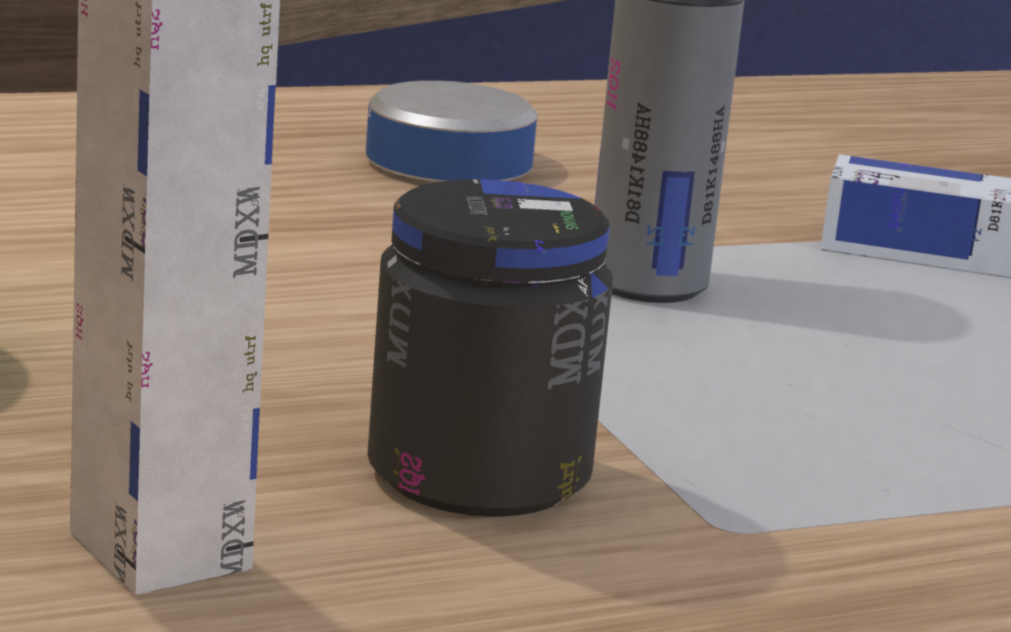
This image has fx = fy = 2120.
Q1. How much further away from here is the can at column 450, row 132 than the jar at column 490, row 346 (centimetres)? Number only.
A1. 36.2

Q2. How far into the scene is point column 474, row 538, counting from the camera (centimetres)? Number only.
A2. 67.4

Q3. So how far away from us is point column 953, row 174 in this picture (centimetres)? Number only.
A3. 100.3

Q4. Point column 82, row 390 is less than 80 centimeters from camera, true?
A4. Yep.

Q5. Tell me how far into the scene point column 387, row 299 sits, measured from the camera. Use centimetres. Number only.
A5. 68.1

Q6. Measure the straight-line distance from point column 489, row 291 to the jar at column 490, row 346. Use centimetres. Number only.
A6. 1.7

